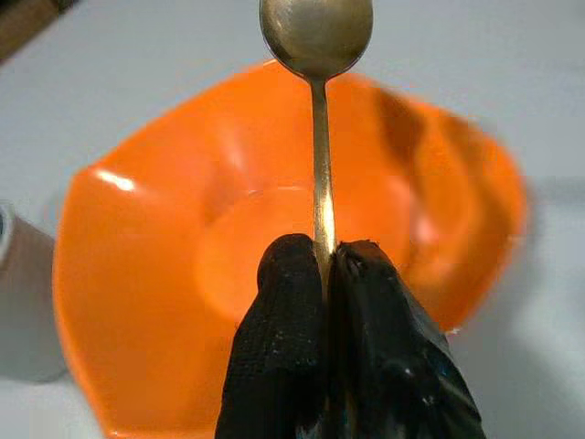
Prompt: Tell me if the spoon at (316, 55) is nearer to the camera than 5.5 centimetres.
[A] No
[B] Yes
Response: A

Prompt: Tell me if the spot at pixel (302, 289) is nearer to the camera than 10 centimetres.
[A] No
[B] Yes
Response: B

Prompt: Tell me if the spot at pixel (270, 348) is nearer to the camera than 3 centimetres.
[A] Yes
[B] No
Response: B

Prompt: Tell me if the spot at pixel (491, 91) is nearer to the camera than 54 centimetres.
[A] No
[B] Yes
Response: B

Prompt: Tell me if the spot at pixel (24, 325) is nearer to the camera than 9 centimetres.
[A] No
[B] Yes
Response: A

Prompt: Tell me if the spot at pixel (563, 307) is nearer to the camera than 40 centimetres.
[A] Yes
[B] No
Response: A

